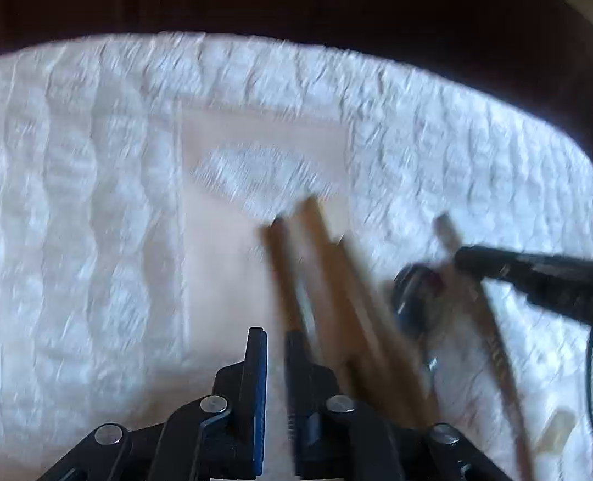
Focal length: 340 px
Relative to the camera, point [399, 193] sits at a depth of 23.0 cm.
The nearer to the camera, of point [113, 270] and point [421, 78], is point [113, 270].
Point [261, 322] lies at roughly 17.9 cm from the camera.
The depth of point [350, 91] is 21.6 cm.
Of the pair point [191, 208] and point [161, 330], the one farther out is point [191, 208].
